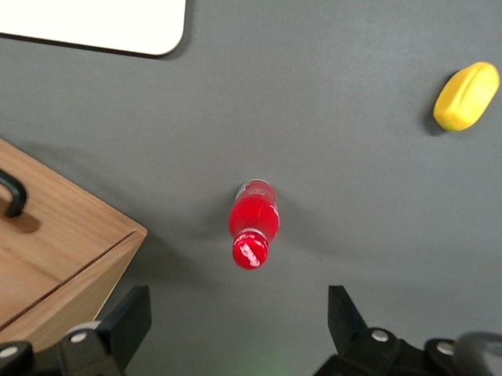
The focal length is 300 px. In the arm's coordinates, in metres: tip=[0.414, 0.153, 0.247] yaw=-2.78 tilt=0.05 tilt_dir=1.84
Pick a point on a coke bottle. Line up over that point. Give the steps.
Coke bottle: pixel (252, 223)
Spot straight below the gripper: (243, 239)
Gap right in the picture ≈ 0.007 m
Gap up in the picture ≈ 0.002 m
Picture right, in the arm's axes = (cos(yaw), sin(yaw)) = (cos(-2.78), sin(-2.78)) = (-0.935, -0.354)
Picture up, in the arm's axes = (-sin(yaw), cos(yaw)) = (0.354, -0.935)
Move = gap right × picture right + gap up × picture up = 0.007 × (-0.935, -0.354) + 0.002 × (0.354, -0.935) = (-0.006, -0.004) m
Target = tip + move = (0.414, 0.153) + (-0.006, -0.004) = (0.408, 0.149) m
Length of the move = √((-0.006)² + (-0.004)²) = 0.007 m
Already lined up (within 0.02 m)? 0.007 < 0.02, so yes
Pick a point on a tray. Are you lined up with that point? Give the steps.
Tray: pixel (94, 19)
Spot straight below the gripper: (243, 239)
Gap right in the picture ≈ -0.185 m
Gap up in the picture ≈ 0.221 m
Picture right, in the arm's axes = (cos(yaw), sin(yaw)) = (cos(-2.78), sin(-2.78)) = (-0.935, -0.354)
Picture up, in the arm's axes = (-sin(yaw), cos(yaw)) = (0.354, -0.935)
Move = gap right × picture right + gap up × picture up = -0.185 × (-0.935, -0.354) + 0.221 × (0.354, -0.935) = (0.251, -0.141) m
Target = tip + move = (0.414, 0.153) + (0.251, -0.141) = (0.665, 0.012) m
Length of the move = √(0.251² + (-0.141)²) = 0.288 m
Lined up (within 0.02 m)? 0.288 ≥ 0.02, so no
